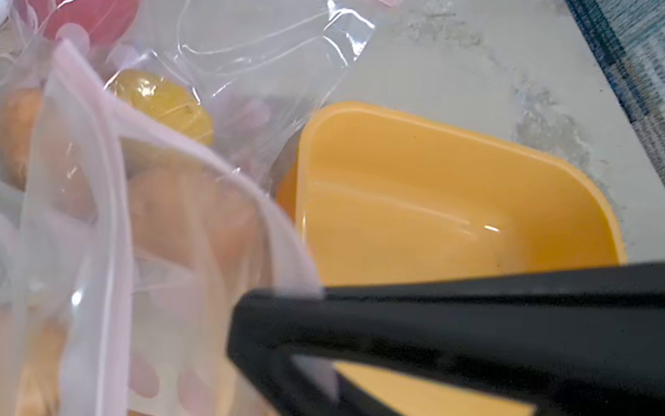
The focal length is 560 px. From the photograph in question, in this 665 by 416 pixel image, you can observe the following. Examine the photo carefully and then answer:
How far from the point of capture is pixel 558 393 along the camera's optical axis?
0.322 feet

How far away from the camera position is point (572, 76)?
2.340 feet

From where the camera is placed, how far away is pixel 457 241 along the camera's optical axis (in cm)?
52.8

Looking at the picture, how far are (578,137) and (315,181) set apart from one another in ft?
1.006

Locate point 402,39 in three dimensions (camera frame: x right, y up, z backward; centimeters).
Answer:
(5.4, 14.8, -62.1)

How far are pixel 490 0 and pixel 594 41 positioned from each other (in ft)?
0.540

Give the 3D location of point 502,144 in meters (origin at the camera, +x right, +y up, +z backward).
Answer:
(0.111, 0.039, -0.483)

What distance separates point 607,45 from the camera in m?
0.805

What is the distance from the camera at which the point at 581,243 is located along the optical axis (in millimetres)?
513

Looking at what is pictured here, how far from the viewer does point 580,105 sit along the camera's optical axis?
2.283 feet

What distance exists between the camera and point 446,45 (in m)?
0.649

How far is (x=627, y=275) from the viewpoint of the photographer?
121 mm

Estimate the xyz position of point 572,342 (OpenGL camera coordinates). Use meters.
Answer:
(0.034, -0.020, -0.103)

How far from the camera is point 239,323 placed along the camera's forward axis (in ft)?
0.418

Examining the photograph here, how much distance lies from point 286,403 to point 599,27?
0.775 metres

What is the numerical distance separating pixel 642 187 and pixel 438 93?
0.705 feet
